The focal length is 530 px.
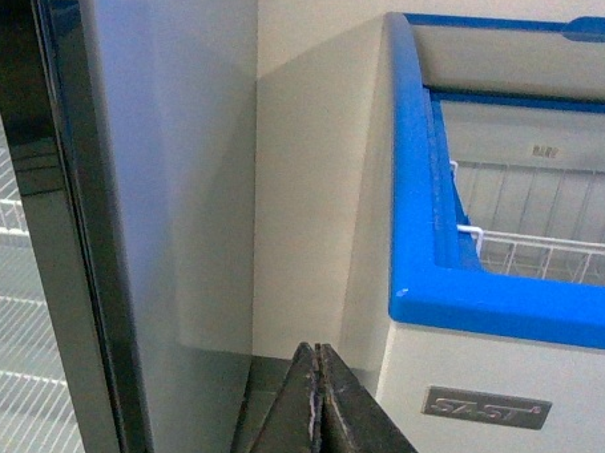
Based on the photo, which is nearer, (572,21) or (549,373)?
(549,373)

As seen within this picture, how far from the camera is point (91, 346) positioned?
0.339m

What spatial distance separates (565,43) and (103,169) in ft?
1.865

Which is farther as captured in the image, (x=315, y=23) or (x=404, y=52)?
(x=315, y=23)

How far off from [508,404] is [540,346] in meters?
0.046

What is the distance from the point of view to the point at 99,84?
0.278 metres

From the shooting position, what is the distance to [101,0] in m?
0.270

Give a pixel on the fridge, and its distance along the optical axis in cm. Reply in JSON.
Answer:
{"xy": [531, 310], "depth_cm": 27.2}

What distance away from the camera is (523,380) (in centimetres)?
29.7

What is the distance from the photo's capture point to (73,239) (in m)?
0.293

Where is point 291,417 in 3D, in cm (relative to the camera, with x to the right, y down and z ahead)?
(-0.2, 2.7, 7.5)

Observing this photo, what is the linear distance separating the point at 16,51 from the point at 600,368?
333 mm

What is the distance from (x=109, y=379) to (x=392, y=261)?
8.55 inches

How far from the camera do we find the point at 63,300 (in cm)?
31.9

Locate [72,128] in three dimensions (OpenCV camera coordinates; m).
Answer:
(-0.118, -0.051, 0.267)

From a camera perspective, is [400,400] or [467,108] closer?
[400,400]

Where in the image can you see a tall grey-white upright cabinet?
(158,190)

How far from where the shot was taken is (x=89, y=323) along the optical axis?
328 millimetres

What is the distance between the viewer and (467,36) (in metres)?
0.640
